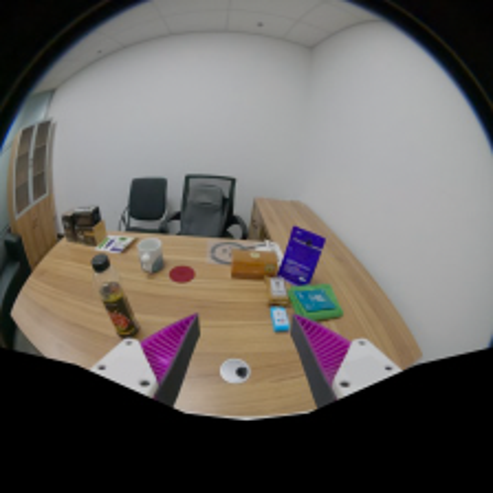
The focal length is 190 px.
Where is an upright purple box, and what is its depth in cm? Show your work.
Position in the image: (302, 258)
Edges: (284, 252), (315, 262)
Apparent size = √((315 − 284)² + (262 − 252)²) = 33 px
Real size ≈ 11.6 cm
Distance from the camera = focal length × real size ÷ apparent size = 190 × 11.6 ÷ 33 = 66.8 cm
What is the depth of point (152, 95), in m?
1.247
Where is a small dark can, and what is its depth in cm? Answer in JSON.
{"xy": [100, 260], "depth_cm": 29.1}
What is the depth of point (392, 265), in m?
0.687
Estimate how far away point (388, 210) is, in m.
0.720
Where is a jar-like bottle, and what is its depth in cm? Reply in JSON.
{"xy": [115, 309], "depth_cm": 32.2}
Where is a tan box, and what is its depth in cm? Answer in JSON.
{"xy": [254, 260], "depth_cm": 63.3}
